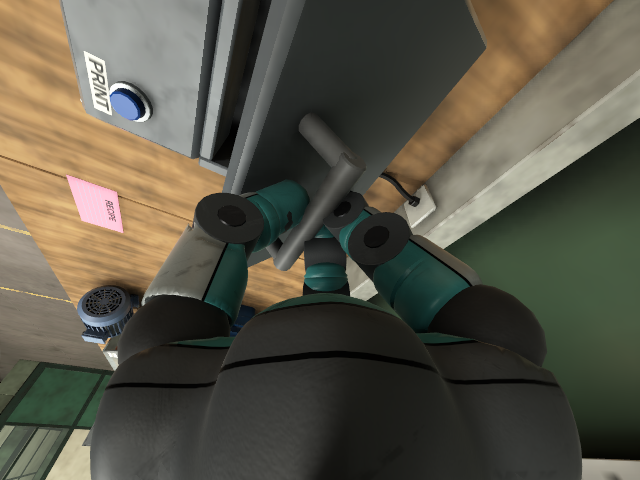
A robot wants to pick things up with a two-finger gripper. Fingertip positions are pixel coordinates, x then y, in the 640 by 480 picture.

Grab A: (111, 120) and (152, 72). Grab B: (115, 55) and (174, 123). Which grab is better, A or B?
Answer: A

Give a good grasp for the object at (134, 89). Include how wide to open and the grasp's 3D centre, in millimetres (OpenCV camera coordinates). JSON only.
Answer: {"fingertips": [[100, 65], [159, 131]], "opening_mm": 52, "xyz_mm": [-155, -115, 192]}

